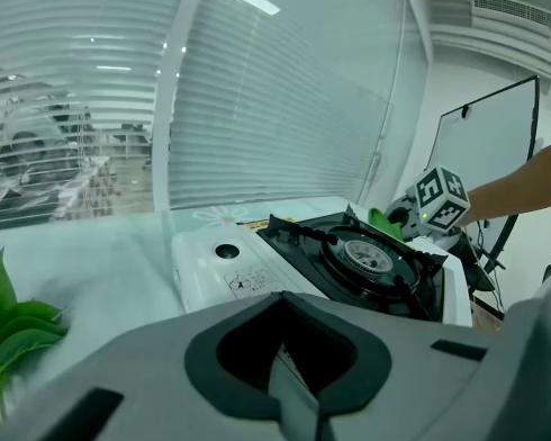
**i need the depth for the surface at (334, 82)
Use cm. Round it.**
49cm.

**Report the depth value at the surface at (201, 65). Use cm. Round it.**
26cm.

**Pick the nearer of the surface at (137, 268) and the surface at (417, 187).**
The surface at (137, 268).

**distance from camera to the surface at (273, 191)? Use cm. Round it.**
58cm.

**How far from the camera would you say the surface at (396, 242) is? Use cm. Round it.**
24cm.

